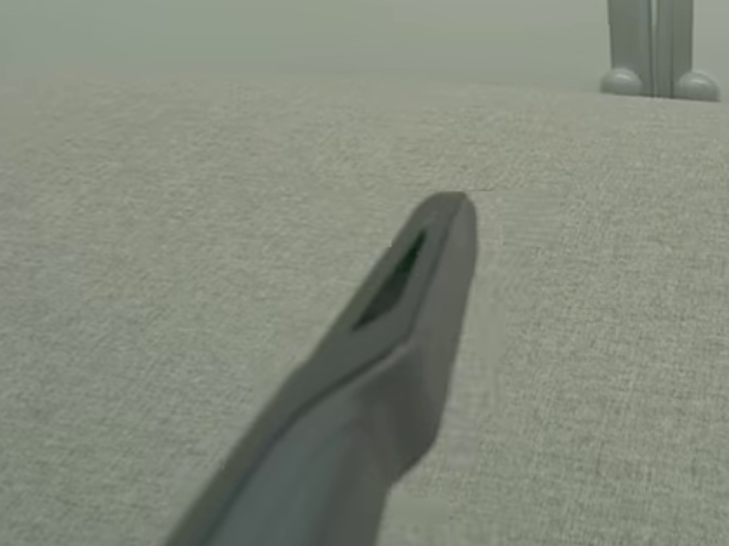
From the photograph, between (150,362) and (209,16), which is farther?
(209,16)

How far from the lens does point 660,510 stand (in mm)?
235

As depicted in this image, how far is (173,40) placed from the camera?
3.072ft

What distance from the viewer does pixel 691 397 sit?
260mm

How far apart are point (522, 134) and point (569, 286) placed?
12.3 cm

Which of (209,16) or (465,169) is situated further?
(209,16)

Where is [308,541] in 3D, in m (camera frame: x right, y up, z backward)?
(-0.004, -0.021, -0.074)

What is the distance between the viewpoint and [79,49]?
100.4cm

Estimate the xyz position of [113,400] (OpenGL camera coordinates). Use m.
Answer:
(-0.077, -0.039, -0.317)

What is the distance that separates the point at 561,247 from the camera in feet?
1.079

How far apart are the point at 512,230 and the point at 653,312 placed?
74 mm

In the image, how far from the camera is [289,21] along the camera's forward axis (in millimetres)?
857

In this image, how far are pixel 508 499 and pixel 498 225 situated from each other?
130 millimetres

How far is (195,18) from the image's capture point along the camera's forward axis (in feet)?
2.974

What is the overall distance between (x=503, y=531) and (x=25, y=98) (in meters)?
0.407

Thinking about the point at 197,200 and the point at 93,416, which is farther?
the point at 197,200

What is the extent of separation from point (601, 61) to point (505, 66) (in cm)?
9.2

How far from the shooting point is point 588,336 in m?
0.289

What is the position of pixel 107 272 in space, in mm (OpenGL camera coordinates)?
(-96, 2, -374)

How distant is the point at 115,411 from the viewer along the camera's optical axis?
12.34 inches

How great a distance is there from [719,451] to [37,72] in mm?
485

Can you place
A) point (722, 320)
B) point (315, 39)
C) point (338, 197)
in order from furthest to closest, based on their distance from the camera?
point (315, 39), point (338, 197), point (722, 320)

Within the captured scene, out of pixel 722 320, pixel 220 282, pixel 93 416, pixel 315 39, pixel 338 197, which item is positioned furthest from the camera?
pixel 315 39
